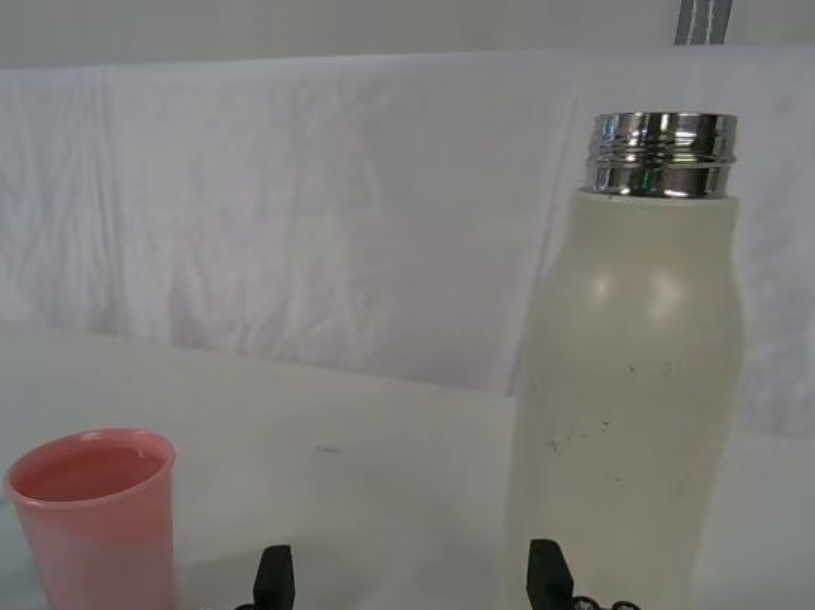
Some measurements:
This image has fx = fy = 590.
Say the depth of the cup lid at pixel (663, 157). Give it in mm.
It's 164 mm away.
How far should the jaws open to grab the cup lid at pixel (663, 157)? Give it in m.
Probably around 0.023 m.
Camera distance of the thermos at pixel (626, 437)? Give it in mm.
The camera is 175 mm from the thermos at pixel (626, 437).
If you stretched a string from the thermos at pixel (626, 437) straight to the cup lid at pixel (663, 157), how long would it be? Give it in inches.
I get 3.2 in.
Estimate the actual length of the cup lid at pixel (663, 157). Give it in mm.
Somewhere around 39 mm.
